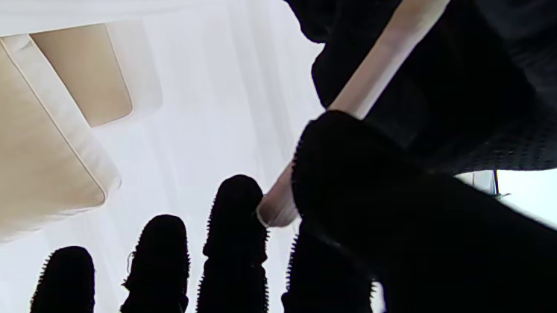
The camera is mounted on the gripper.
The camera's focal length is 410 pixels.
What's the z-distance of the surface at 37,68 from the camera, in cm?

44.0 centimeters.

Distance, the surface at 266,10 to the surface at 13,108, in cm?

41.0 centimeters.

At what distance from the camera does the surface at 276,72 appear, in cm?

67.5 centimeters.

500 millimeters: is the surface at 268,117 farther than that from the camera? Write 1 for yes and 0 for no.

1

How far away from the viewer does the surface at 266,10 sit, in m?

0.672 meters.

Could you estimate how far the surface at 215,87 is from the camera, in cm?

59.8 centimeters.

